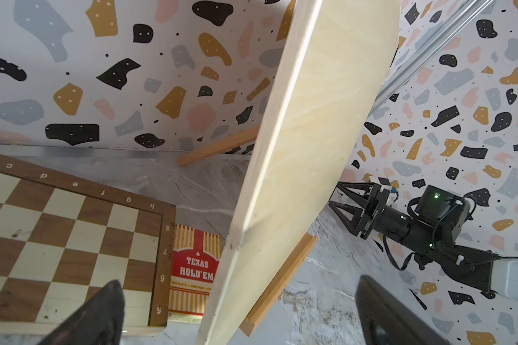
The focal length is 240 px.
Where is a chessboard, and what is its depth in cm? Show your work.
Position in the image: (23, 234)
Edge pixels: (39, 333), (42, 167)
Size in pixels = √((42 - 39)² + (333 - 167)²) = 166 px
True size ≈ 13.0 cm
Distance from the camera = focal length × true size / size in pixels = 240 × 13.0 / 166 = 18.8 cm
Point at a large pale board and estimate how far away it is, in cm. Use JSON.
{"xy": [342, 37], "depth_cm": 9.8}
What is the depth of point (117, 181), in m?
0.30
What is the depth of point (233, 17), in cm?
29.4
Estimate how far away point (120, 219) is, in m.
0.23
